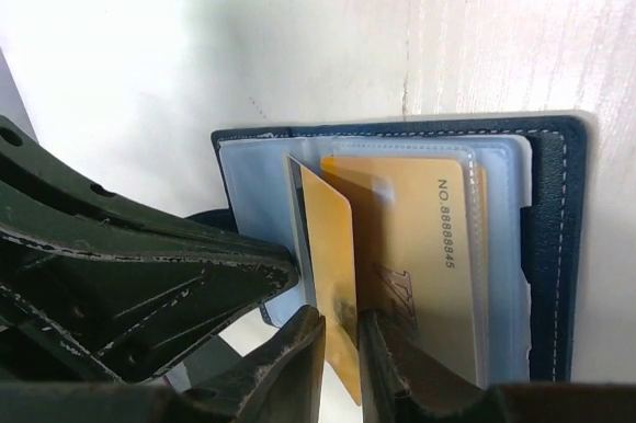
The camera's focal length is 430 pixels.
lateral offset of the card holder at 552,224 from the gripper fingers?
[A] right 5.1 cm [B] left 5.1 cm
[A] right 5.1 cm
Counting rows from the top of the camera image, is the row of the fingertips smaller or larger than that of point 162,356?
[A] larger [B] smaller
[B] smaller
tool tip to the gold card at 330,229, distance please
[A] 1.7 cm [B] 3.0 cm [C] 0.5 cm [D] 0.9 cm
[B] 3.0 cm
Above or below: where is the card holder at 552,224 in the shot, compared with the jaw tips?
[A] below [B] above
[B] above
